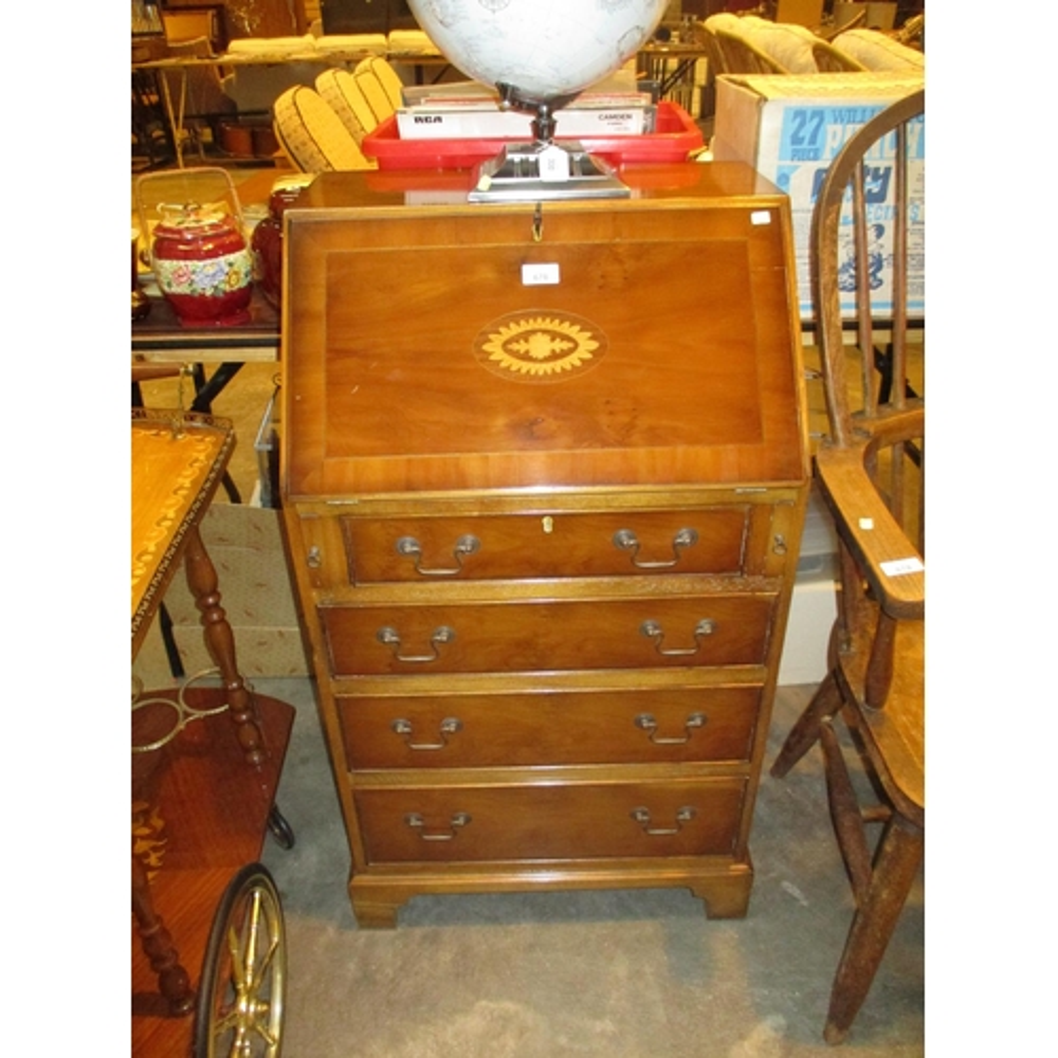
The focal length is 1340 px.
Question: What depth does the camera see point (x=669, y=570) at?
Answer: That's 60.5 inches.

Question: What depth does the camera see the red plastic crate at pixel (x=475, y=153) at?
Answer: That's 66.6 inches.

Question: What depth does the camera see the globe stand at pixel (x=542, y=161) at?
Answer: That's 59.8 inches.

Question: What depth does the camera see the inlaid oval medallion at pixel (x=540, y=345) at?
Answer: That's 58.5 inches.

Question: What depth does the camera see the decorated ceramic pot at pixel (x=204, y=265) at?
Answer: That's 68.5 inches.

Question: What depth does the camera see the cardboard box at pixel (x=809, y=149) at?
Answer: That's 67.7 inches.

